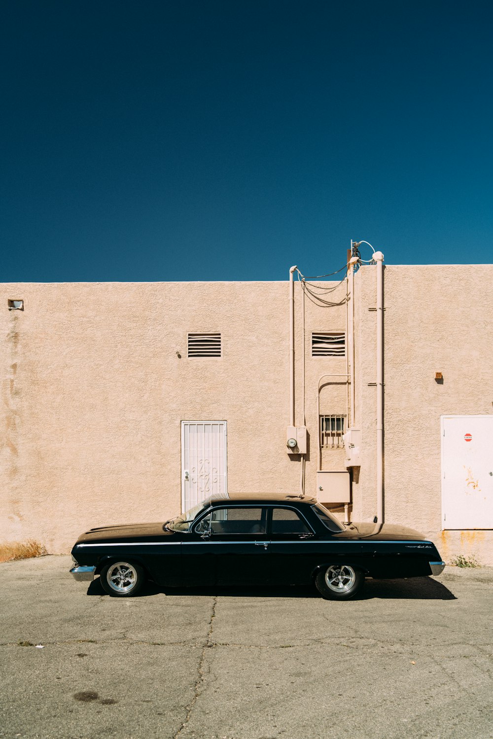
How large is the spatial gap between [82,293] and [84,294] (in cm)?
4

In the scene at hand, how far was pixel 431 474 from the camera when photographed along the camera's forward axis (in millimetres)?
9719

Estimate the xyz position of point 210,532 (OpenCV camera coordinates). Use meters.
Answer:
(-0.45, 2.01, 7.38)

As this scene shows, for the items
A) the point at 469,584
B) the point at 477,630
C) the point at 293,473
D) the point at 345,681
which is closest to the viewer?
the point at 345,681

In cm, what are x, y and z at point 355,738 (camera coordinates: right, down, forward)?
(73, 247, 401)

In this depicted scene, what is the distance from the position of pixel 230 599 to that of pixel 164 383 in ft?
13.4

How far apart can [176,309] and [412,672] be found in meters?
6.99

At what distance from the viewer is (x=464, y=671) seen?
5.18m

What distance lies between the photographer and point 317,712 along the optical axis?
438cm

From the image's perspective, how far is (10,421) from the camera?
407 inches

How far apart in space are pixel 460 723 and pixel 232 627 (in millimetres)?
2676

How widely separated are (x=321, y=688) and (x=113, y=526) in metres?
4.43

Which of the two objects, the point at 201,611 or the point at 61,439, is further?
the point at 61,439

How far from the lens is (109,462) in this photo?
33.6 feet

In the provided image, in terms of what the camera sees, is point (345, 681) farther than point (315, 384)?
No

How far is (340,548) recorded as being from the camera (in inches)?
286

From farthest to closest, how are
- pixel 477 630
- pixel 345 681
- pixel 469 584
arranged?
pixel 469 584 > pixel 477 630 > pixel 345 681

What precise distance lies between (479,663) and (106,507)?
21.5 ft

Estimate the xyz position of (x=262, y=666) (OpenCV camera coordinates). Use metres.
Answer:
(0.14, 2.60, 5.25)

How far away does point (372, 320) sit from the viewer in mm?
9859

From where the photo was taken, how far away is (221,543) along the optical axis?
7.30 meters

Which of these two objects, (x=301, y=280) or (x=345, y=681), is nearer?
(x=345, y=681)

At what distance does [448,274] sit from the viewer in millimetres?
9992
